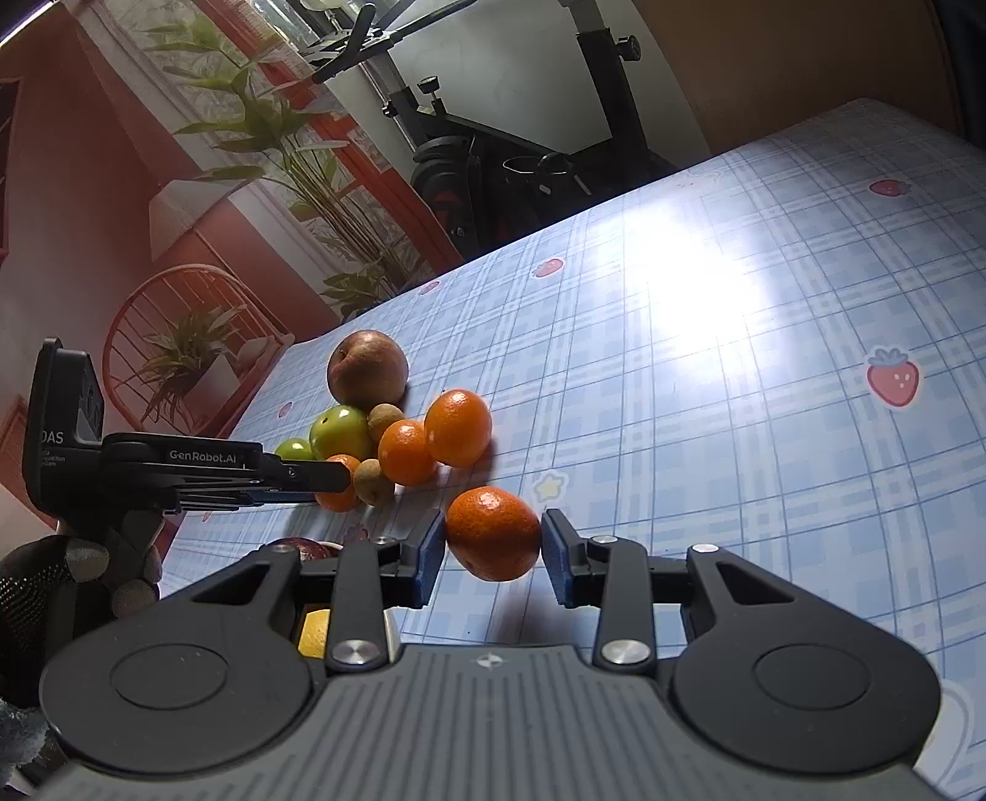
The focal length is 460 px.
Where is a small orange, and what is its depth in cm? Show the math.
Location: (456, 421)
Edges: (446, 463), (470, 391)
Apparent size = √((470 − 446)² + (463 − 391)²) = 76 px
Physical size ≈ 4.1 cm
Depth = focal length × physical size ÷ apparent size = 460 × 4.1 ÷ 76 = 24.8 cm
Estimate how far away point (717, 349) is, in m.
0.202
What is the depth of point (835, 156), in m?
0.230
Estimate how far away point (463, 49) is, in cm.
106.2
